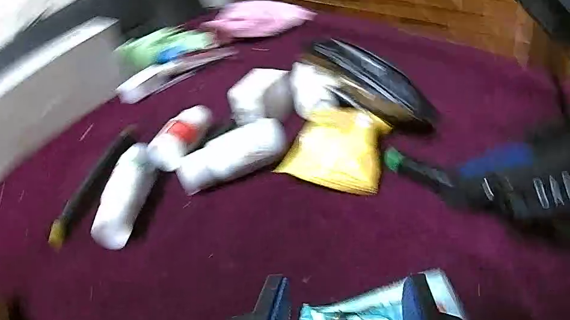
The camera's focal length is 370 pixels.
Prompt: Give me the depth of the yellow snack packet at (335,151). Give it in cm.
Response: approximately 25.3 cm

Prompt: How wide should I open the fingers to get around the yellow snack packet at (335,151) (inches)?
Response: approximately 2.4 in

